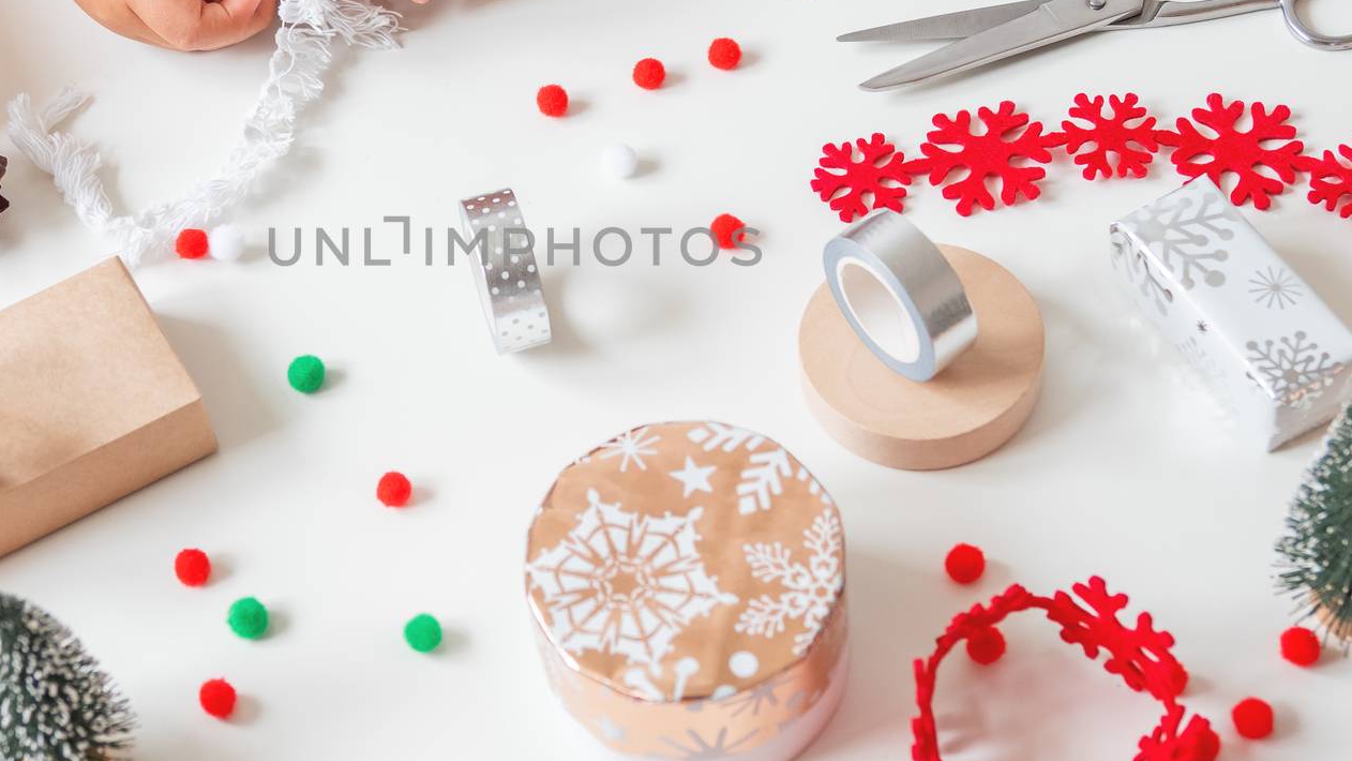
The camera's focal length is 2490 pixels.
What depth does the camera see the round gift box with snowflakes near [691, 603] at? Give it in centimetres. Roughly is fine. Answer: About 64 centimetres.
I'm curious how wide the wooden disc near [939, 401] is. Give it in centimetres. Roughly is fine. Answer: About 7 centimetres.
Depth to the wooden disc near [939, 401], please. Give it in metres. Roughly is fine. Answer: About 0.70 metres.
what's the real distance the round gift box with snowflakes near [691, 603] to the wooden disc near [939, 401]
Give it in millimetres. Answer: About 105 millimetres.
